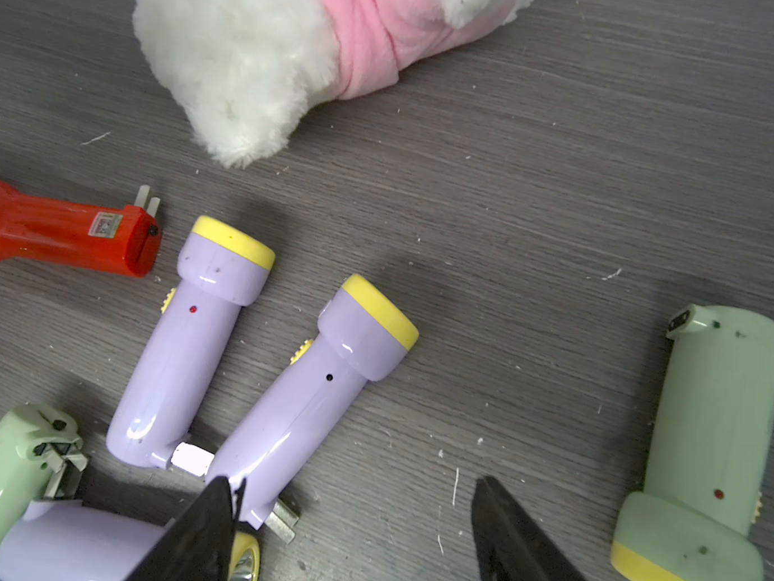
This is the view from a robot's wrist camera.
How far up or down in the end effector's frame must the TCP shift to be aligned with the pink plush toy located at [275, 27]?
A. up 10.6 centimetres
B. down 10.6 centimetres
A.
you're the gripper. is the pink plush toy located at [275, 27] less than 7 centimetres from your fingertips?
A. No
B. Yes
A.
